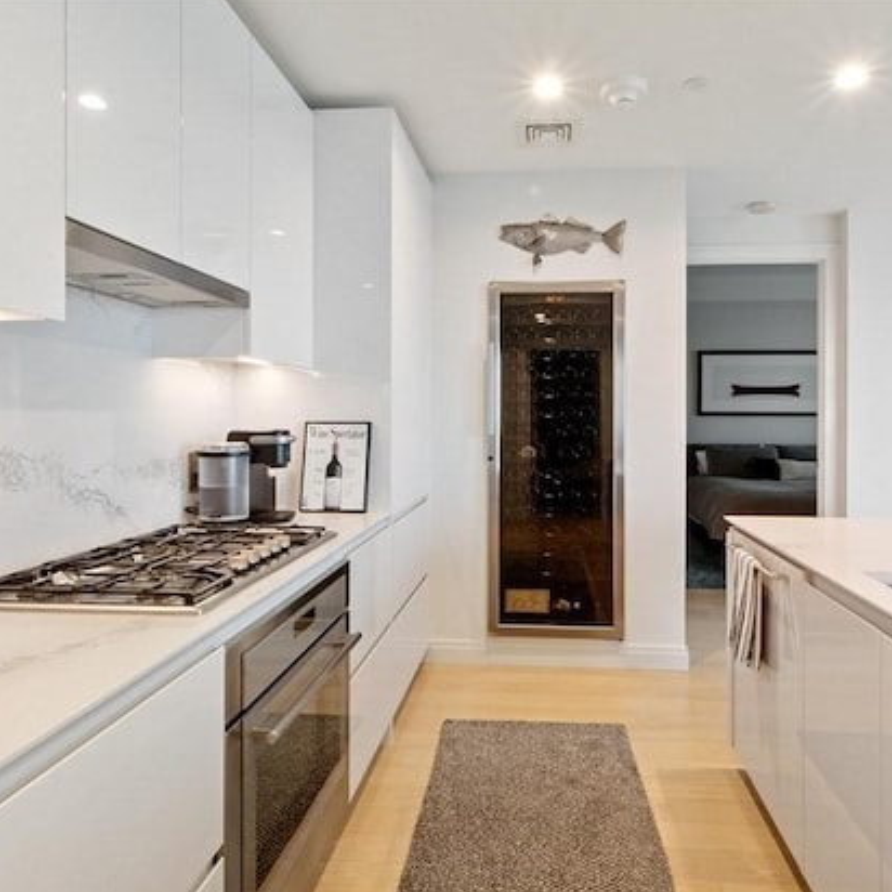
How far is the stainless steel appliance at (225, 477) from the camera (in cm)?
218.9
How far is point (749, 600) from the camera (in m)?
2.043
